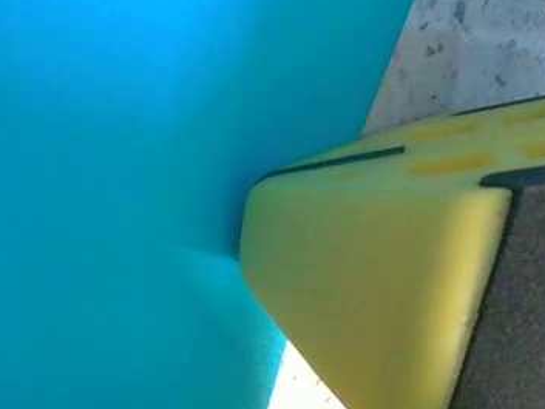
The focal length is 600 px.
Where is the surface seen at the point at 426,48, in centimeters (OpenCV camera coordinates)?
(2.7, -2.7, 10.5)

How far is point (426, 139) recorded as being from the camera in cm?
8.5

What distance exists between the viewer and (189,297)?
86mm

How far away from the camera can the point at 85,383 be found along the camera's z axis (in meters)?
0.079

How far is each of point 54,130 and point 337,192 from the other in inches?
1.26

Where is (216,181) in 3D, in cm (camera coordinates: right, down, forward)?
(-0.7, -0.3, 8.4)

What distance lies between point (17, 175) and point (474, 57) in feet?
0.277

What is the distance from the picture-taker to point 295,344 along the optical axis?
79 mm

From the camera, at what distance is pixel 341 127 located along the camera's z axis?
3.81 inches

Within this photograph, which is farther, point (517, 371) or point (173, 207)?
point (173, 207)

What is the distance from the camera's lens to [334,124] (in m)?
0.095

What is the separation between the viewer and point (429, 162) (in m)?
0.072

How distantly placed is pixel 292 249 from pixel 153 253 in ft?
0.061

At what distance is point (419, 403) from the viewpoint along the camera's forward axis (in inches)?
2.46

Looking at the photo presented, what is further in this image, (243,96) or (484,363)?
(243,96)

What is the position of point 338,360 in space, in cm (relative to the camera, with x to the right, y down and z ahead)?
(0.8, 1.9, 7.2)

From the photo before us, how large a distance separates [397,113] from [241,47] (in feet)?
0.115

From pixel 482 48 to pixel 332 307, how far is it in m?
0.068

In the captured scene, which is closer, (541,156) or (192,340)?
(541,156)

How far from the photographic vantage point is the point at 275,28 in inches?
3.31

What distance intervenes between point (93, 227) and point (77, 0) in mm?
25
